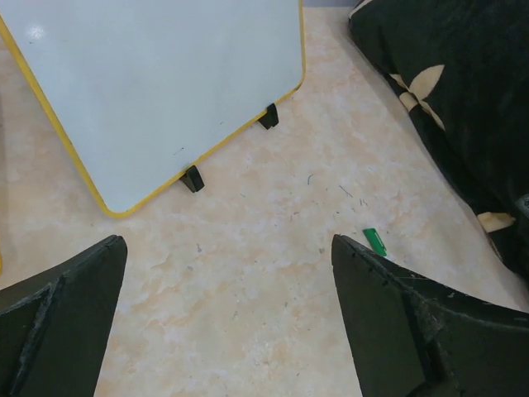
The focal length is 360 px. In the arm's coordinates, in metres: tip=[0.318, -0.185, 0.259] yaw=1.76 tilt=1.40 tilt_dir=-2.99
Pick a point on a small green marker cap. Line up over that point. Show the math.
Small green marker cap: at (371, 233)
Spot straight below the gripper: (168, 336)
Gap right in the picture ≈ 0.253 m
Gap up in the picture ≈ 0.138 m
Picture right, in the arm's axes = (cos(yaw), sin(yaw)) = (cos(1.76), sin(1.76)) = (-0.188, 0.982)
Picture up, in the arm's axes = (-sin(yaw), cos(yaw)) = (-0.982, -0.188)
Move = gap right · picture right + gap up · picture up = 0.253 · (-0.188, 0.982) + 0.138 · (-0.982, -0.188) = (-0.183, 0.223) m
New position = tip + move = (0.318, -0.185) + (-0.183, 0.223) = (0.135, 0.038) m
Distance to move = √((-0.183)² + 0.223²) = 0.288 m
Lined up to begin with (within 0.02 m)? 0.288 ≥ 0.02, so no
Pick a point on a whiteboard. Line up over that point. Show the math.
Whiteboard: at (154, 74)
Spot straight below the gripper: (168, 336)
Gap right in the picture ≈ -0.045 m
Gap up in the picture ≈ 0.217 m
Picture right, in the arm's axes = (cos(yaw), sin(yaw)) = (cos(1.76), sin(1.76)) = (-0.188, 0.982)
Picture up, in the arm's axes = (-sin(yaw), cos(yaw)) = (-0.982, -0.188)
Move = gap right · picture right + gap up · picture up = -0.045 · (-0.188, 0.982) + 0.217 · (-0.982, -0.188) = (-0.205, -0.085) m
New position = tip + move = (0.318, -0.185) + (-0.205, -0.085) = (0.113, -0.270) m
Distance to move = √((-0.205)² + (-0.085)²) = 0.222 m
Lined up to begin with (within 0.02 m)? 0.222 ≥ 0.02, so no
